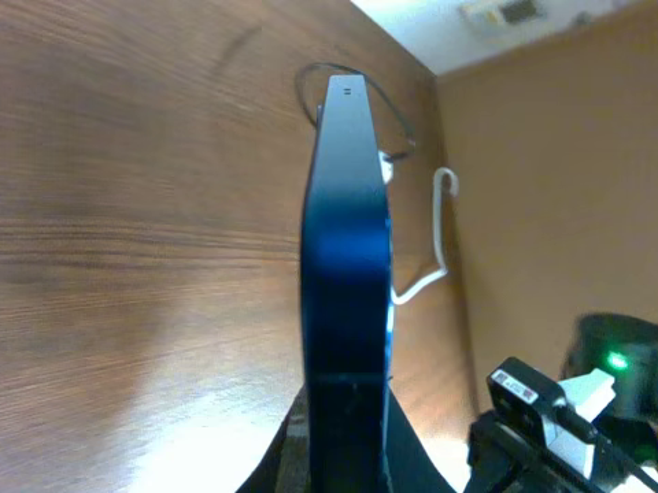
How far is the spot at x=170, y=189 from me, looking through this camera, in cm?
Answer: roughly 38.6 centimeters
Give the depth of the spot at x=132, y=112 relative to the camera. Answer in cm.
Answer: roughly 36.6 centimeters
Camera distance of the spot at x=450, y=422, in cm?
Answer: roughly 81.8 centimeters
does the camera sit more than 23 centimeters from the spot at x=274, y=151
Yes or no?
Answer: yes
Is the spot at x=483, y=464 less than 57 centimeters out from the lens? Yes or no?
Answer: yes
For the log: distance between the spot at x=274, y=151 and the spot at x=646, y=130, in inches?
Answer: roughly 26.7 inches
